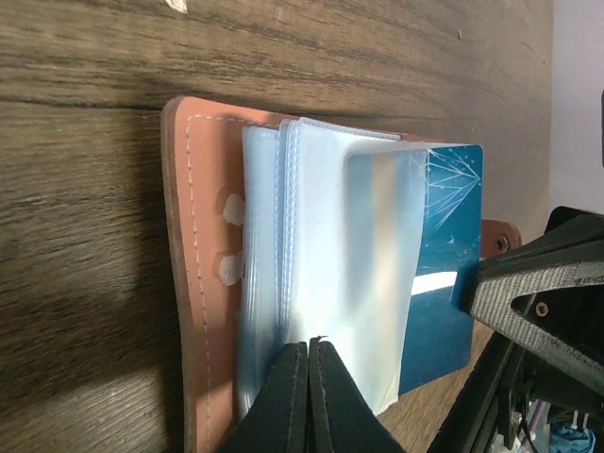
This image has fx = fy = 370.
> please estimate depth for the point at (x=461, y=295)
13.4cm
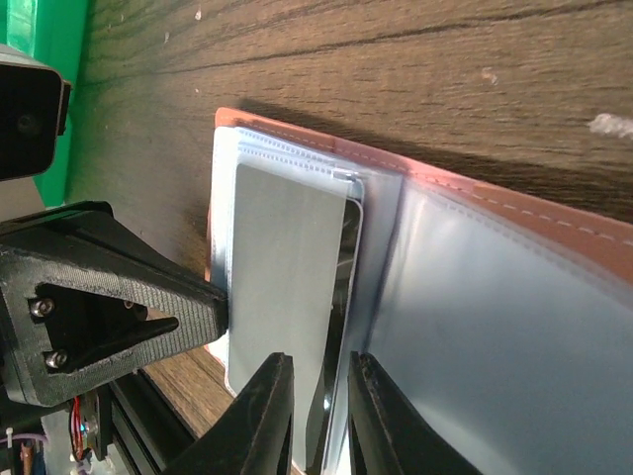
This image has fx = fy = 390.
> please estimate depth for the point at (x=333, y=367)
10.0cm
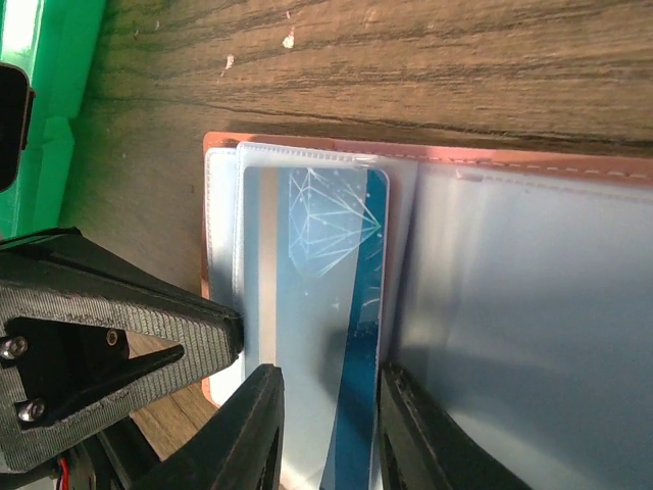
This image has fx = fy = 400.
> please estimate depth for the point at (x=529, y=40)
7.4cm
